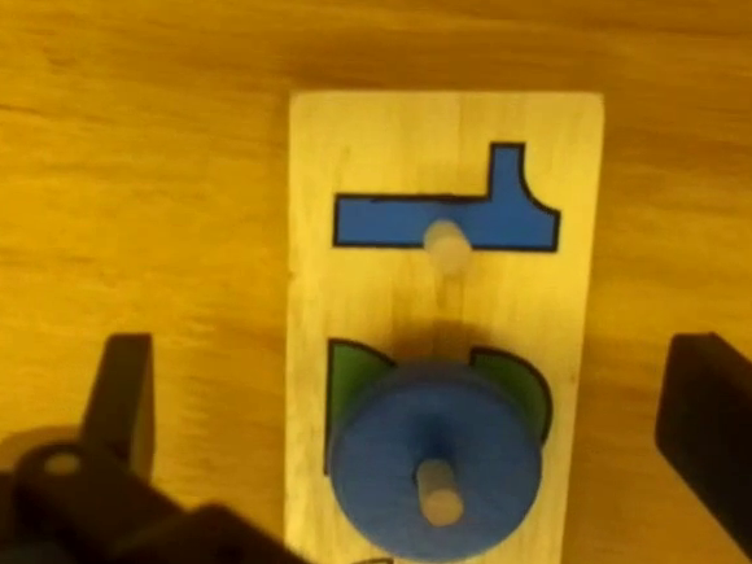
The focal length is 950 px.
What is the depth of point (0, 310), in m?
0.192
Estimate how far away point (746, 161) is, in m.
0.172
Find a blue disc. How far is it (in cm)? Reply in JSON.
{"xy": [433, 411], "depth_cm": 16.8}
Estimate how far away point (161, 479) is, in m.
0.199
